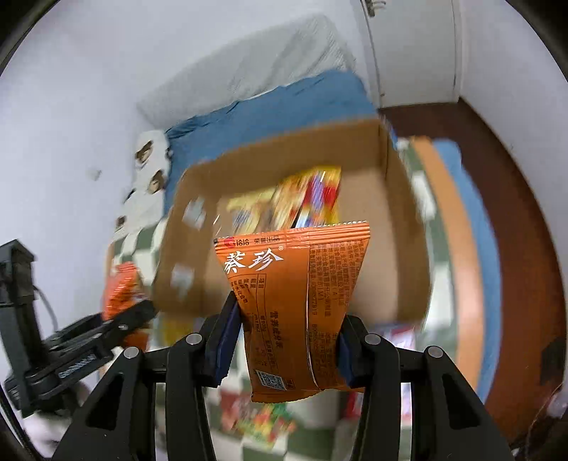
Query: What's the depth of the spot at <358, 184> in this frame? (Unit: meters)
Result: 0.288m.
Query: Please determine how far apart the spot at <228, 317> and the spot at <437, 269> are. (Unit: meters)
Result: 0.242m.
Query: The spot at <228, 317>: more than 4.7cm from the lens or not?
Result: Yep.
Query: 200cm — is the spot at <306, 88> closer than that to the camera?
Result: Yep.
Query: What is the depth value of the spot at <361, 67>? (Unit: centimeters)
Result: 101.4cm.
